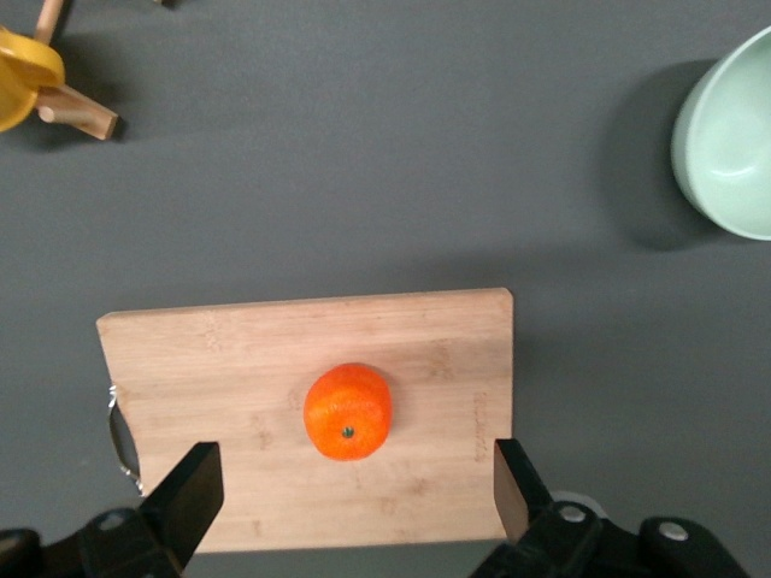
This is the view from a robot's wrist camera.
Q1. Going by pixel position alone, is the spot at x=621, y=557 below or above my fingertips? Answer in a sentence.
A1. The spot at x=621, y=557 appears below the fingertips in the image.

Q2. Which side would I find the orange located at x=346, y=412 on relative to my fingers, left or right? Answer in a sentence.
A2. Relative to my fingers, the orange located at x=346, y=412 is on my left.

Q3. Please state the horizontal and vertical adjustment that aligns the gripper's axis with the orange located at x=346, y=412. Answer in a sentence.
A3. The in-plane displacement from the gripper axis to the orange located at x=346, y=412 amounts to 2.1 centimeters left and 3.7 centimeters down.

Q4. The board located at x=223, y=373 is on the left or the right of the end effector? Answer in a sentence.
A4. To reach the board located at x=223, y=373, the hand has to go left.

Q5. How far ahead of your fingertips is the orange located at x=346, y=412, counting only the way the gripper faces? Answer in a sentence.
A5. The axial distance from the jaws to the orange located at x=346, y=412 is 16.6 centimeters.

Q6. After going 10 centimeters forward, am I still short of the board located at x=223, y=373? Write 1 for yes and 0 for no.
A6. 1

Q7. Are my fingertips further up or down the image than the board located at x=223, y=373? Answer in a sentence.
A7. In the image, the fingertips appear further down.

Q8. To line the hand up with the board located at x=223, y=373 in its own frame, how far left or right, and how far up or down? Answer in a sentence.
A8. The sideways and vertical offset from the gripper's axis to the board located at x=223, y=373 is 12.7 centimeters left and 2.3 centimeters down.

